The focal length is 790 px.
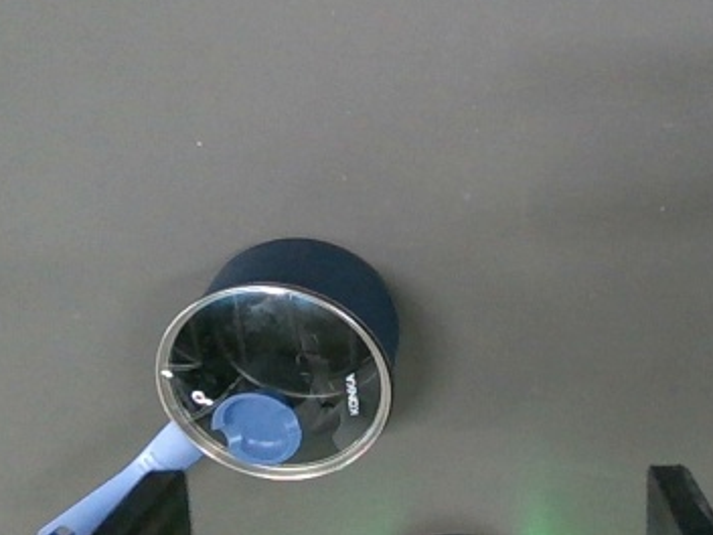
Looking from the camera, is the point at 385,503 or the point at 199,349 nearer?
the point at 199,349

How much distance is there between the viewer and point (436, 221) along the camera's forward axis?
0.60m

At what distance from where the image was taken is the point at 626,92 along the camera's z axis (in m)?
0.53

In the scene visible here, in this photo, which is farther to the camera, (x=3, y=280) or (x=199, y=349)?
(x=3, y=280)

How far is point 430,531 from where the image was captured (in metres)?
0.74

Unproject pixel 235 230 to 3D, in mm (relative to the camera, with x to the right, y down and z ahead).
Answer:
(-91, -30, 628)

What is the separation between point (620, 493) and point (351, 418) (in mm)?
278

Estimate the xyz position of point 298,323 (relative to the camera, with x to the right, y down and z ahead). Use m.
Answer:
(-0.038, 0.038, 0.560)

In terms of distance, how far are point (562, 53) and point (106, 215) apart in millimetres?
370

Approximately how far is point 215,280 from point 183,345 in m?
0.07

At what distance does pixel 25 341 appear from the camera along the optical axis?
2.336 feet

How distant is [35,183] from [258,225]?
17.3cm

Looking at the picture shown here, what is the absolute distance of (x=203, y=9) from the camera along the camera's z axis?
550 mm

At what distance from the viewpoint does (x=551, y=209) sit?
1.890 ft

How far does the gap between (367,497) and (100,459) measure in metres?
0.25

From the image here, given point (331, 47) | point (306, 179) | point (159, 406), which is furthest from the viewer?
point (159, 406)

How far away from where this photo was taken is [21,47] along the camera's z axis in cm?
58.7

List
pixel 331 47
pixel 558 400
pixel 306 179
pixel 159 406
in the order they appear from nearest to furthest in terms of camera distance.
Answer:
pixel 331 47
pixel 306 179
pixel 558 400
pixel 159 406

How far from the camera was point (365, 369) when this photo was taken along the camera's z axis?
57.0 centimetres

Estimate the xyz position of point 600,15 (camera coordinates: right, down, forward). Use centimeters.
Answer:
(16.4, -17.0, 50.4)

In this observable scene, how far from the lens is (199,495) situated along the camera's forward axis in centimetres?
76.7

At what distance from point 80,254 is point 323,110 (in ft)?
0.78

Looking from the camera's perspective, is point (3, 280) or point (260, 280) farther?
point (3, 280)
